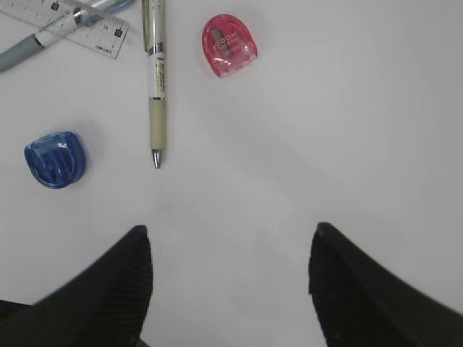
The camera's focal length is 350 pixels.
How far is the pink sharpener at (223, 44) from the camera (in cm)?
26.1
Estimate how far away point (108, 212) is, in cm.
29.1
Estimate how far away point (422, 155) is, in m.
0.293
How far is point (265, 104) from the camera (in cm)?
28.5
